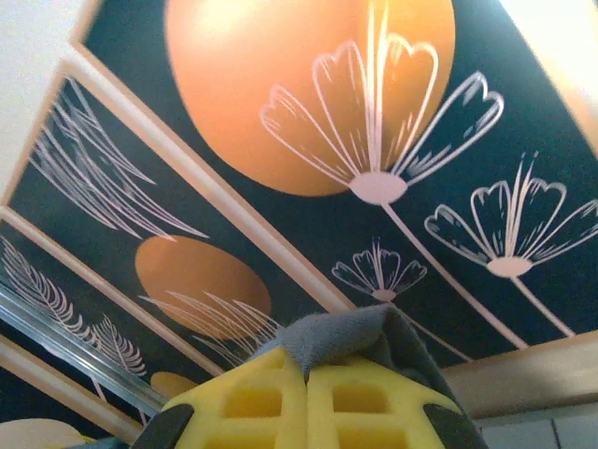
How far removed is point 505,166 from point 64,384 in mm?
898

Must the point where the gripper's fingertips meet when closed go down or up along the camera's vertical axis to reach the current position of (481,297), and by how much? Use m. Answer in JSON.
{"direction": "down", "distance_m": 0.048}

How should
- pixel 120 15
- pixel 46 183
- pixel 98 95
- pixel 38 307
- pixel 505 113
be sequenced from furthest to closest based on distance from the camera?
pixel 38 307 → pixel 46 183 → pixel 98 95 → pixel 120 15 → pixel 505 113

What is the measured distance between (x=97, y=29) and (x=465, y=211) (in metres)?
0.412

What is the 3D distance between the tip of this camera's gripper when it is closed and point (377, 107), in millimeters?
292

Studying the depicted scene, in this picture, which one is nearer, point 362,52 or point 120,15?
point 362,52

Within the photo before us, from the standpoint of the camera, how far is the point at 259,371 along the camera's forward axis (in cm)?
7.5

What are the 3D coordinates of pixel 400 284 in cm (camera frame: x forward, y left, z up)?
(45.9, -12.7, -7.0)

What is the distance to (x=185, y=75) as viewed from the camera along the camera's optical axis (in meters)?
0.367

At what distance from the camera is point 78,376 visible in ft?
2.605

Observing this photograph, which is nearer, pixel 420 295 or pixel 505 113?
pixel 505 113

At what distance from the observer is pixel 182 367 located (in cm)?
75.3

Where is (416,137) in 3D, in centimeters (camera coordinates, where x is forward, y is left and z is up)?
(34.4, -11.0, 8.4)

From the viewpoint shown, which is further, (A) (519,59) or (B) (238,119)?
(B) (238,119)

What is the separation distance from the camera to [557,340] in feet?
1.457

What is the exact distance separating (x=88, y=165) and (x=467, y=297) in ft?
1.664

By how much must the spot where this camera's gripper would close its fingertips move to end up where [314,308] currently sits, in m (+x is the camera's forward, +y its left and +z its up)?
(0.436, -0.021, -0.080)

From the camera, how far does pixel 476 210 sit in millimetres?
371

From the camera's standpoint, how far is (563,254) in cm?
37.5

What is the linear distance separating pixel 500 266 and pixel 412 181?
0.143m

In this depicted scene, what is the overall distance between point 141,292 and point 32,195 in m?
0.220

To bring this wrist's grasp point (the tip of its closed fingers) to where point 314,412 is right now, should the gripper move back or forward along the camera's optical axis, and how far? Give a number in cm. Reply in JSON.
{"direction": "back", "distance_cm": 3.1}

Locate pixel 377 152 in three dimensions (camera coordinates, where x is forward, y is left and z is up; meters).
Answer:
(0.364, -0.077, 0.074)

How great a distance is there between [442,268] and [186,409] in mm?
409

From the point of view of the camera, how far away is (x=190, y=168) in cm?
43.7

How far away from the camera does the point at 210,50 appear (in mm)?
345

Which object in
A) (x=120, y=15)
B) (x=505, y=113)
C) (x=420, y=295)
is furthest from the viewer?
(x=420, y=295)
